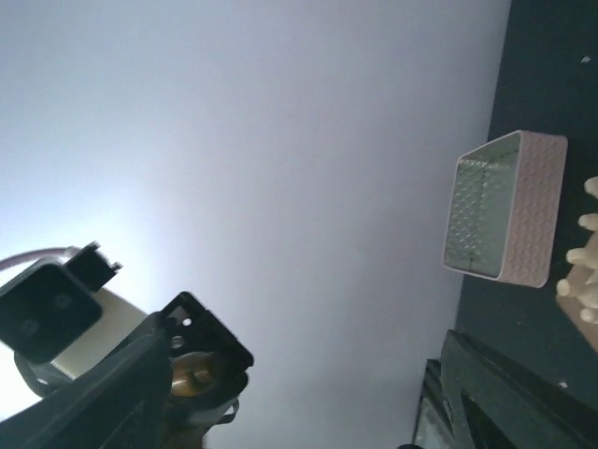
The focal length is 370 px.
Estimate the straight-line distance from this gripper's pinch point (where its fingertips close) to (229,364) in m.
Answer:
0.132

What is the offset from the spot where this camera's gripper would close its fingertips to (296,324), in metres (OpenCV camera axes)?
(0.000, 0.149, 0.581)

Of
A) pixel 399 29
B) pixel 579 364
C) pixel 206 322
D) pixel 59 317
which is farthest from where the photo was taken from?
pixel 399 29

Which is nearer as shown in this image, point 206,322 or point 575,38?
point 206,322

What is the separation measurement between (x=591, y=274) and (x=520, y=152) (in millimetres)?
150

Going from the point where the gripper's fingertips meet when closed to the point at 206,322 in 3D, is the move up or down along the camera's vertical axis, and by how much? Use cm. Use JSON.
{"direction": "down", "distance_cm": 2.7}

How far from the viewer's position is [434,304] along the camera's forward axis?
26.20 inches

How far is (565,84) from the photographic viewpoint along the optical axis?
41.2 centimetres

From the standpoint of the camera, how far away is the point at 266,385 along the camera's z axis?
26.86 inches

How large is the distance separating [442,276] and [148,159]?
0.580m

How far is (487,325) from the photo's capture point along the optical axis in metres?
0.498

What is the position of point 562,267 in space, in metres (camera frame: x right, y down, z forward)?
(0.276, 0.044, 0.374)

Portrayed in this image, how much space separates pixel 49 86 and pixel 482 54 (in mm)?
792

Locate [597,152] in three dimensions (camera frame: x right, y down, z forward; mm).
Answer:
(293, -70, 350)

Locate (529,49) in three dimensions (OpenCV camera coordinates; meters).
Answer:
(0.325, -0.245, 0.501)

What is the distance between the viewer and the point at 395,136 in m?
0.660

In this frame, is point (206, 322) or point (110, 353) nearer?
point (110, 353)

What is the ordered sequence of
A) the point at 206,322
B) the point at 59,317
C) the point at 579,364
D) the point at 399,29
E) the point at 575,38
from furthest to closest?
the point at 399,29 > the point at 575,38 > the point at 579,364 > the point at 206,322 > the point at 59,317

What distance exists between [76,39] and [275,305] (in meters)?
0.610

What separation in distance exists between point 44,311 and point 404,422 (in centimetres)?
67.8

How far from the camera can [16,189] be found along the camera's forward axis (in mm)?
674

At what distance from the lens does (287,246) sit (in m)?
0.672

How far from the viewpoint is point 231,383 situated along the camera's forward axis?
20.6 cm

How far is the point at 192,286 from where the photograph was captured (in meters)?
0.678

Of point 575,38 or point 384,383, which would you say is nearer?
point 575,38

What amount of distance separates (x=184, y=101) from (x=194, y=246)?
0.267 meters

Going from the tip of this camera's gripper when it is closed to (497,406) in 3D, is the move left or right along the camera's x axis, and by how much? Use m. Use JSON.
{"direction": "right", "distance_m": 0.036}
